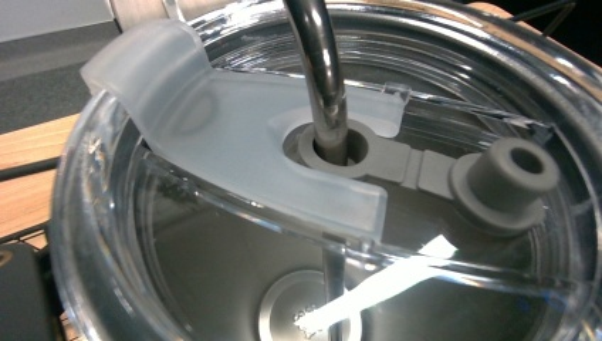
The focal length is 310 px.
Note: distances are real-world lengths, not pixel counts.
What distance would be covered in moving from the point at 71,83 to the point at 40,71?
0.509 ft

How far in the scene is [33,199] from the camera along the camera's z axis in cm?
22.4

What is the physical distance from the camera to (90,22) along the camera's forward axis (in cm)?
134.4

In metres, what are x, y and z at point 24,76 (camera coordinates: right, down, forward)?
(-1.082, -0.371, 1.199)

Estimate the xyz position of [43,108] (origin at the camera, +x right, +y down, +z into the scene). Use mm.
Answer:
(-936, -225, 1109)

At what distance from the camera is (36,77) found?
3.934 ft

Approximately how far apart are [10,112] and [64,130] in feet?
3.877

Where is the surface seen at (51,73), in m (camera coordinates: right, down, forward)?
(-0.994, -0.389, 1.218)

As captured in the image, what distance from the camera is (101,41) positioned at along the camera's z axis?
4.397ft

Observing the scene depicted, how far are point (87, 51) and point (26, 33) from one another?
0.240 m

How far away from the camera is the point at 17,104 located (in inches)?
43.83

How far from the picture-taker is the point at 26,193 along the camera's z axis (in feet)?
0.743

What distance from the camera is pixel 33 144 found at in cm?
25.3

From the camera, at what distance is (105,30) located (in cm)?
138.2

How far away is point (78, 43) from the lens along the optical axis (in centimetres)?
132.6

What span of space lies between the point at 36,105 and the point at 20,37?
411 mm
